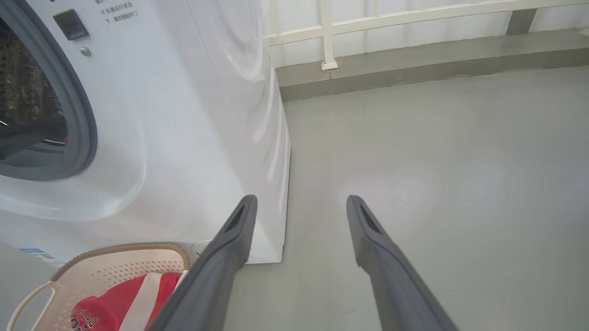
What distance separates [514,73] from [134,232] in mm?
1333

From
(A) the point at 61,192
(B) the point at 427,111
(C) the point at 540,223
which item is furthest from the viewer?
(B) the point at 427,111

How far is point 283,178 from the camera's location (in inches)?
22.17

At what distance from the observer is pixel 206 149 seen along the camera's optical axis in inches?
9.88

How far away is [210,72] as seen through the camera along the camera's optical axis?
23.1 cm

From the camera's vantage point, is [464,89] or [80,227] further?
[464,89]

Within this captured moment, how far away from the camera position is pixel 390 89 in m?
0.927

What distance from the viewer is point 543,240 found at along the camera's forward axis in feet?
1.344

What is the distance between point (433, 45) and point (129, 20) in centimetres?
124.5

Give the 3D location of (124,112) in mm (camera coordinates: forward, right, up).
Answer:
(238, -183, 78)

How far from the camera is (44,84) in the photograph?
24.6 cm

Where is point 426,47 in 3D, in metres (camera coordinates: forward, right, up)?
(1.007, 0.606, 0.632)

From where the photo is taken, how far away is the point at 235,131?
0.286m

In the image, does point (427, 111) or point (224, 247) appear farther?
point (427, 111)

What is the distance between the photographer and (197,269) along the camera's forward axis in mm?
69

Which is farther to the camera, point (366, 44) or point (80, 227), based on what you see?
point (366, 44)

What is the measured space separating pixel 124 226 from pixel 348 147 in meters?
0.603

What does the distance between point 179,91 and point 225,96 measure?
0.064 m

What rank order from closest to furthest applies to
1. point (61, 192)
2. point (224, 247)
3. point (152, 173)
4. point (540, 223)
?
point (224, 247)
point (152, 173)
point (61, 192)
point (540, 223)

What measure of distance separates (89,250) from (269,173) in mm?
397

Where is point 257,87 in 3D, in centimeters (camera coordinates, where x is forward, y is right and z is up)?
(41.2, -6.6, 17.9)

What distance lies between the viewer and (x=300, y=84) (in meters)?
0.970

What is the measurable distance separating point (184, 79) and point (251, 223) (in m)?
0.169
